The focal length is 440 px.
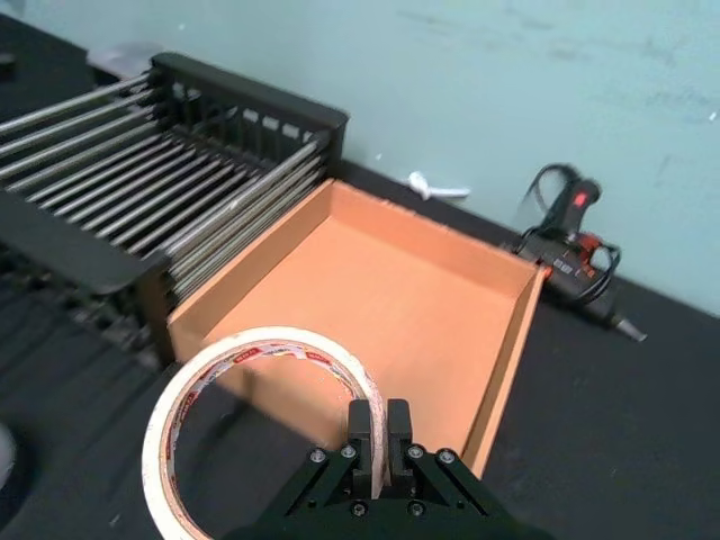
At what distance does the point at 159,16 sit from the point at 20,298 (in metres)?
0.413

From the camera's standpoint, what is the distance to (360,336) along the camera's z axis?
1.075 ft

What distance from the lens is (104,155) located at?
1.398ft

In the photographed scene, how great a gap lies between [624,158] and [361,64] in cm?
26.2

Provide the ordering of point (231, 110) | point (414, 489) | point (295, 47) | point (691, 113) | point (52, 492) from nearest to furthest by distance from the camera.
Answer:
point (414, 489)
point (52, 492)
point (691, 113)
point (231, 110)
point (295, 47)

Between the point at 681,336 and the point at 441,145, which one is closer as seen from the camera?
the point at 681,336

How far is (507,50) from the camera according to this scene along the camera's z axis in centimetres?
37.4

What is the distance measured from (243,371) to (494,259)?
21.9 centimetres

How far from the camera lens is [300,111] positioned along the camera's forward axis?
0.387 meters

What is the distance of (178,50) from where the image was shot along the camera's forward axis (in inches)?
22.04

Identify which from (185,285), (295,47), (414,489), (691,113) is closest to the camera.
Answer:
(414,489)

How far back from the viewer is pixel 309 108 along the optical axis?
0.393 metres

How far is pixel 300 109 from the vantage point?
0.389 metres

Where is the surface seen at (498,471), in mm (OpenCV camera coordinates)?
(83, 119, 268)

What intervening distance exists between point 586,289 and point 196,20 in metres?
0.519

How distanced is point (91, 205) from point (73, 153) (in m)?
0.074

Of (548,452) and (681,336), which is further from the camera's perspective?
(681,336)

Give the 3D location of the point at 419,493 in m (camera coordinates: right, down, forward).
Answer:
(0.019, 0.075, 0.152)

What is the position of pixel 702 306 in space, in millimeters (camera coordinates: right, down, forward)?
(318, 28, 410)

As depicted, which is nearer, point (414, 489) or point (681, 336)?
point (414, 489)

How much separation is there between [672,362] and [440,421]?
20.9cm

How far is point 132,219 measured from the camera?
0.373 metres

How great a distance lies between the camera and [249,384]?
262mm
